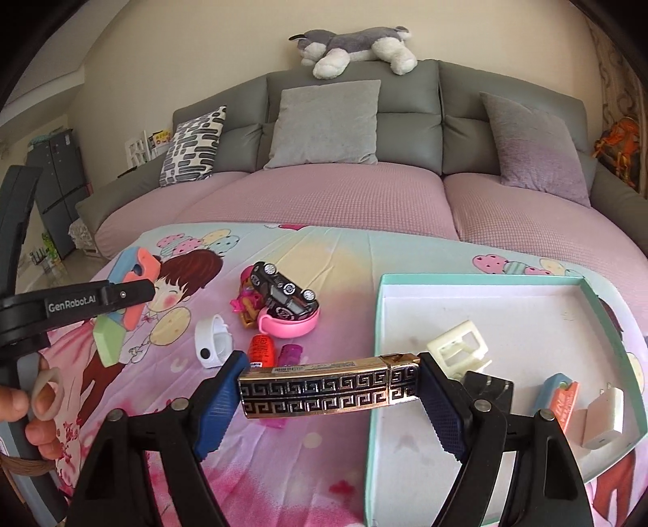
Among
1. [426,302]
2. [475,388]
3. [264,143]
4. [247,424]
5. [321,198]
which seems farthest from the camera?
[264,143]

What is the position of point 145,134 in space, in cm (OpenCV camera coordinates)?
(-133.8, -111.0, 118.8)

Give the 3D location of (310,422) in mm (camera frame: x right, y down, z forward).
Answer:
(-14, 106, 175)

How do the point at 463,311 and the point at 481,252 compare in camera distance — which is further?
the point at 481,252

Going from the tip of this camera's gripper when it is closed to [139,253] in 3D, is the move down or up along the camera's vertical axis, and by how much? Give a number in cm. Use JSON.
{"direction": "up", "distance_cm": 6.4}

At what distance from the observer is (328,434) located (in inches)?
6.50

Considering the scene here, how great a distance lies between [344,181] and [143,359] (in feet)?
1.90

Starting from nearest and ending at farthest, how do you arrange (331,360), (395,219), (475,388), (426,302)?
(475,388) < (331,360) < (426,302) < (395,219)

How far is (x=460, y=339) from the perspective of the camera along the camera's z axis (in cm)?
17.8

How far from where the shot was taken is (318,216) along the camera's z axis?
0.47 metres

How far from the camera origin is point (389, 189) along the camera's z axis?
543mm

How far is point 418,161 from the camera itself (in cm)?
78.2

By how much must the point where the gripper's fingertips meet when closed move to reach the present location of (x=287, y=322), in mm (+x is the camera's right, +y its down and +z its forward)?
(-38, -4, 93)

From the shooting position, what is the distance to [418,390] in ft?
0.34

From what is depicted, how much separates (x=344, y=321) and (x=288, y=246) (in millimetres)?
171

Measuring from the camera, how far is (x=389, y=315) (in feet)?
0.81

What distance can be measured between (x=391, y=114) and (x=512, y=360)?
0.94 metres

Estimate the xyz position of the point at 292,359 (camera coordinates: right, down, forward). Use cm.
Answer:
(-3.2, 6.5, 21.4)

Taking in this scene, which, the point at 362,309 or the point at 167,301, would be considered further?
the point at 167,301

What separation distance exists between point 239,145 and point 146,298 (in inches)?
42.71

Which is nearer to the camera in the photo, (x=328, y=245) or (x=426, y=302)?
(x=426, y=302)

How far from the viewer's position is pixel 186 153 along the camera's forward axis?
894 mm

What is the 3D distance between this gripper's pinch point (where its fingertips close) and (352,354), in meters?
0.10

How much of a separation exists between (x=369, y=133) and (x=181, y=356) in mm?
823

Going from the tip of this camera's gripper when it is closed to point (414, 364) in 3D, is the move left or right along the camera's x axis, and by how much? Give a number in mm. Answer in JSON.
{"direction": "right", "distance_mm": 37}

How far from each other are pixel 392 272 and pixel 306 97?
83.9cm

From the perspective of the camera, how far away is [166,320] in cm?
27.6
